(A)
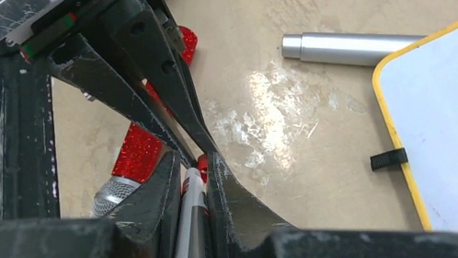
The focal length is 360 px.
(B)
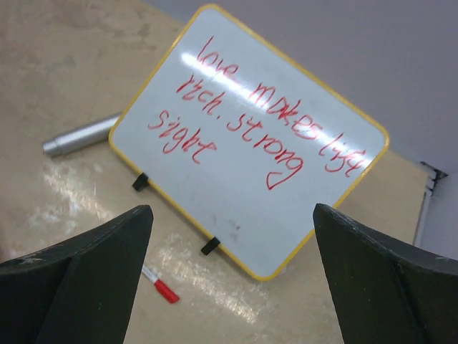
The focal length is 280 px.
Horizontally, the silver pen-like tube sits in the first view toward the right.
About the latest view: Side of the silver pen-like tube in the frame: left.
